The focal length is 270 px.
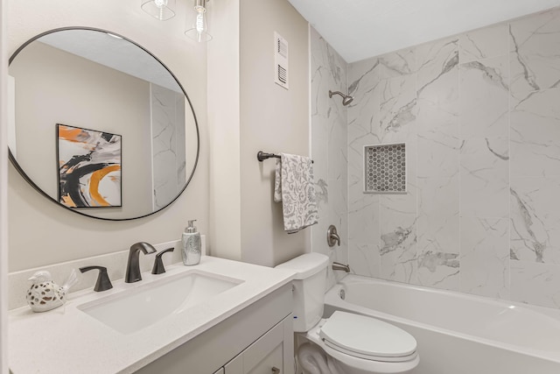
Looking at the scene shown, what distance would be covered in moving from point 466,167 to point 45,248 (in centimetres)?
259

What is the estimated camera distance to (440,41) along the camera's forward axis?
2229 millimetres

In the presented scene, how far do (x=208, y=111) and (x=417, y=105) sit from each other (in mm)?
1792

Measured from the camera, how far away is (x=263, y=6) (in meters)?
1.54

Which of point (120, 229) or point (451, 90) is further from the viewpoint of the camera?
point (451, 90)

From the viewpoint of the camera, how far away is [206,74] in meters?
1.50

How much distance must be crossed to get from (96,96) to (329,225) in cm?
179

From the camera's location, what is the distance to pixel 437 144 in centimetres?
224

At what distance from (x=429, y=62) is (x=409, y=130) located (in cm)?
57

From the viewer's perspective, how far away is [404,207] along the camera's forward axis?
7.79ft

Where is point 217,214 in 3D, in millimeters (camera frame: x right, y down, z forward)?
(-339, 147, 1464)

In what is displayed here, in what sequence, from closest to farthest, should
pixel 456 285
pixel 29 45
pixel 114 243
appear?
pixel 29 45 < pixel 114 243 < pixel 456 285

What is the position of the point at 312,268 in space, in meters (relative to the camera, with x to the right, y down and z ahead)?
(0.18, 0.45, 1.51)

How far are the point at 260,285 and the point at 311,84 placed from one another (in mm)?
1556

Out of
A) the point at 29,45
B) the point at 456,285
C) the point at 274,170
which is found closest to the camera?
the point at 29,45

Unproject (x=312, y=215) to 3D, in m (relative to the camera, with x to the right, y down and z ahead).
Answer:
(0.21, 0.18, 1.76)

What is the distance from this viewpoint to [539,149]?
1895mm

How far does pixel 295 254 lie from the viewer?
5.98 ft

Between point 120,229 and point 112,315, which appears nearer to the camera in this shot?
point 112,315

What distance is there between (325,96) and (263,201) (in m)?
1.16

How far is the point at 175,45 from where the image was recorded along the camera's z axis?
4.37ft

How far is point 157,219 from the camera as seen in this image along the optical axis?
48.7 inches

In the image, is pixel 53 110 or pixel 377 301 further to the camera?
pixel 377 301
